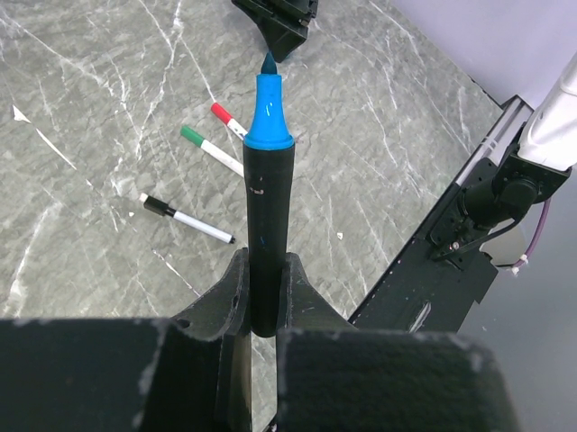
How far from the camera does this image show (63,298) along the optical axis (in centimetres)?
33.3

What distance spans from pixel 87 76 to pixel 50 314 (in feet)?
0.902

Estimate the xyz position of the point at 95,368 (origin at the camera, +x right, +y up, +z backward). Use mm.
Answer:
(-18, -14, -32)

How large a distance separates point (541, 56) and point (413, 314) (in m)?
0.503

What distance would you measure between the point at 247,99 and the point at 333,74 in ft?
0.493

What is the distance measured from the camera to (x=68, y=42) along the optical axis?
422 mm

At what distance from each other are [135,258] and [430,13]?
0.658m

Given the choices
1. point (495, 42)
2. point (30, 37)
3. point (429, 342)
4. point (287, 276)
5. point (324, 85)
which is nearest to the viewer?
point (429, 342)

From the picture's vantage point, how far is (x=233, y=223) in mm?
408

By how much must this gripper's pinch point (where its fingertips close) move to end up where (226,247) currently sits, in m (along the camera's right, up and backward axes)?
(-0.062, -0.016, -0.247)

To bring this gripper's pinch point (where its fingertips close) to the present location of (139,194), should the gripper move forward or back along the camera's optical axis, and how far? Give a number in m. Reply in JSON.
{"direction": "forward", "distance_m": 0.237}

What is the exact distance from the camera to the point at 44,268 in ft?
1.104

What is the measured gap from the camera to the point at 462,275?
474mm

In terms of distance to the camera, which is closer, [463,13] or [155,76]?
[155,76]

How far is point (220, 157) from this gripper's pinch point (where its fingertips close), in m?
0.297

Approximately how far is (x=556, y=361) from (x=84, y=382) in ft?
2.021

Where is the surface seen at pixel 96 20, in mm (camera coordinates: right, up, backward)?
(-243, 252, -444)

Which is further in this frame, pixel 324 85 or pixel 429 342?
pixel 324 85

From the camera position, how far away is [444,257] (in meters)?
0.471

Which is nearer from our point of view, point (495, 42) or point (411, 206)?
point (411, 206)

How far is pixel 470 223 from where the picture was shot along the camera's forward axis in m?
0.494

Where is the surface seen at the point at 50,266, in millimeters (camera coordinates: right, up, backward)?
(-229, -47, -339)

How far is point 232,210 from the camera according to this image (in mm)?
413

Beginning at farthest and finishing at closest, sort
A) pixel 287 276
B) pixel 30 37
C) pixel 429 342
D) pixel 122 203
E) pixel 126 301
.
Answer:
pixel 30 37 > pixel 122 203 > pixel 126 301 > pixel 287 276 > pixel 429 342

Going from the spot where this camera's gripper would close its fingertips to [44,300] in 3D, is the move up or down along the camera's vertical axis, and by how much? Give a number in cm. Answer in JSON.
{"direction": "down", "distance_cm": 5.9}

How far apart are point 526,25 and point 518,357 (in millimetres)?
521

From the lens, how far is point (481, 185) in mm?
478
